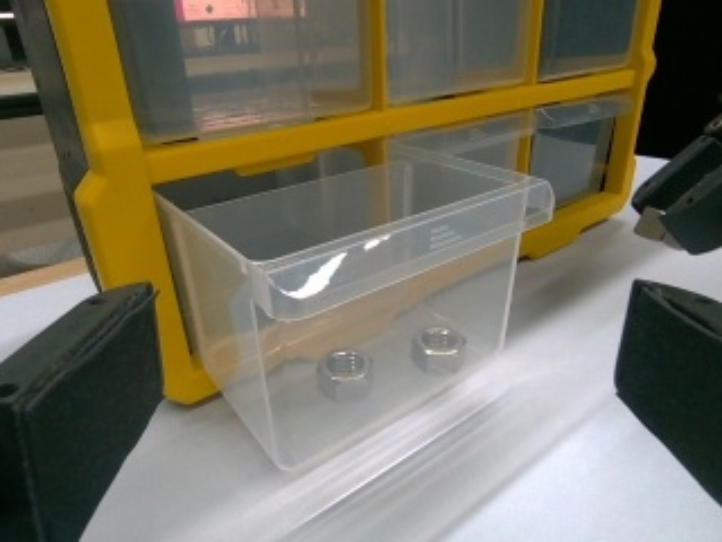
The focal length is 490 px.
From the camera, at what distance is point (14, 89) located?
986 mm

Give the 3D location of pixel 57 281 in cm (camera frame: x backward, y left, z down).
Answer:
(-36.3, 23.5, 0.8)

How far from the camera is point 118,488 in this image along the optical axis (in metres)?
0.185

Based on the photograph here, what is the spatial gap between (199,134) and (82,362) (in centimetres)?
14.8

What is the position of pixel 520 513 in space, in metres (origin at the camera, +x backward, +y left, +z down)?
(-0.174, -0.056, 0.085)

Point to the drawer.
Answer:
(364, 294)

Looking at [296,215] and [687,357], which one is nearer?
[687,357]

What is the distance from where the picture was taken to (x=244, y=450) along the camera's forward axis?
0.661ft

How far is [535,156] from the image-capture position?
13.55 inches

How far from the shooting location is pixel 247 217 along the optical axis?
216 millimetres

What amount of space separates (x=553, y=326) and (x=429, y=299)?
0.425 feet

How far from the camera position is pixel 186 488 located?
18.5 centimetres

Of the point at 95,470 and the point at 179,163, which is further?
the point at 179,163

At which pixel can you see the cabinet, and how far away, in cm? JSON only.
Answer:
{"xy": [127, 204], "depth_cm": 17.2}

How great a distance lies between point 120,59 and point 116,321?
13.2 cm

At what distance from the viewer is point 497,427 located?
211 millimetres

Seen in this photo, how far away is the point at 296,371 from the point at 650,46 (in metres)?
0.372

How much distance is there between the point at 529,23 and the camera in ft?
0.956

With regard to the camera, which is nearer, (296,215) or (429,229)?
(429,229)
